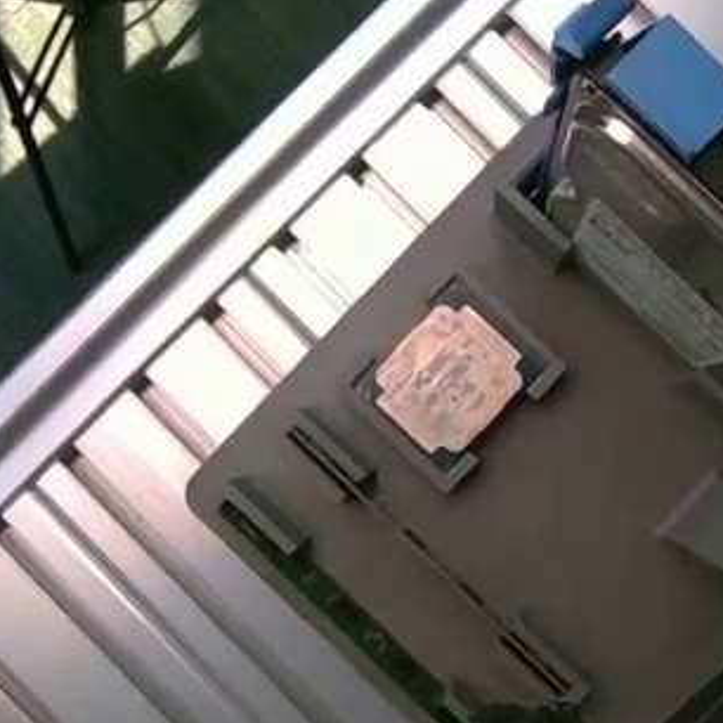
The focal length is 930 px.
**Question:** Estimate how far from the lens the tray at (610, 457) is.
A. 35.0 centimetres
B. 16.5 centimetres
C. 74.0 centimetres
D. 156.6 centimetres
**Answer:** A.

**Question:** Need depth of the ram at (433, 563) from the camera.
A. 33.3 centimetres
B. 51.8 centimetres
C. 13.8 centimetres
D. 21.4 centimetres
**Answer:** A.

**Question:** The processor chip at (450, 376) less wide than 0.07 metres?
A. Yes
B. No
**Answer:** A.

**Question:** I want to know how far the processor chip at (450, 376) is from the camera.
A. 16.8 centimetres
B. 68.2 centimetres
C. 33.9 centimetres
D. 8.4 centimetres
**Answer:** C.

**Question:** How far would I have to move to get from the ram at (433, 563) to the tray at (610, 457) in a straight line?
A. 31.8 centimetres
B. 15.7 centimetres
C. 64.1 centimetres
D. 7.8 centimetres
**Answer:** D.

